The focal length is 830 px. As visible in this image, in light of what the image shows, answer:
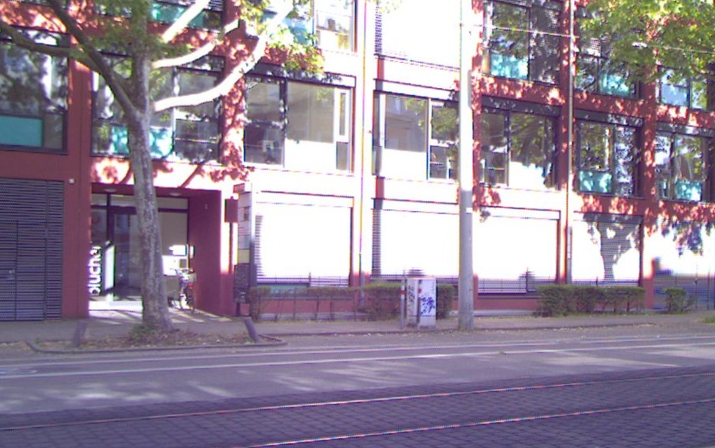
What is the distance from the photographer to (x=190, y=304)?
21328 mm

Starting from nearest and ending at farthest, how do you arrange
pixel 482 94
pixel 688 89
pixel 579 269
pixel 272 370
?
pixel 272 370, pixel 482 94, pixel 579 269, pixel 688 89

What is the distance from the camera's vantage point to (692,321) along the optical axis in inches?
841

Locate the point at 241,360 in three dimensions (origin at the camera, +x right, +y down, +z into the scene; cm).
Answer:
(-164, 186, 1181)

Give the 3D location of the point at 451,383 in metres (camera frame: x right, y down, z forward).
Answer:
(1.01, 1.66, 8.91)

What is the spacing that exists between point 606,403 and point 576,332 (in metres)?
11.1

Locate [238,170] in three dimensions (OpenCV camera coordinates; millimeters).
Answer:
(-3021, -1309, 21267)

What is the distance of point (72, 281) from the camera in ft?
63.0

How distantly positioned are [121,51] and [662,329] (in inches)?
523

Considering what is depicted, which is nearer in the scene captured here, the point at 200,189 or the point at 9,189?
the point at 9,189

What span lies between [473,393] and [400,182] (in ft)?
50.8

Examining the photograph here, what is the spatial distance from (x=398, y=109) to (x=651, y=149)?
12202 millimetres

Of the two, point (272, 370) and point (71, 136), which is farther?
point (71, 136)

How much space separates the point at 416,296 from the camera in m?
19.3

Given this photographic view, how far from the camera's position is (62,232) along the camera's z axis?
1911 cm

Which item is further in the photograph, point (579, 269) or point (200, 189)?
point (579, 269)

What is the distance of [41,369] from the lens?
10611 millimetres

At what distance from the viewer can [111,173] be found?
64.4 ft

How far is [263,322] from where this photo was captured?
1742 centimetres

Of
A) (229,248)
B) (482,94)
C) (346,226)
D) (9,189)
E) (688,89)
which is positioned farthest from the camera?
(688,89)

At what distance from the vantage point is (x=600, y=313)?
2249 cm

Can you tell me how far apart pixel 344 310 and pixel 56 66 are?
28.9 ft

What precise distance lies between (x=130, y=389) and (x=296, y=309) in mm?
11707
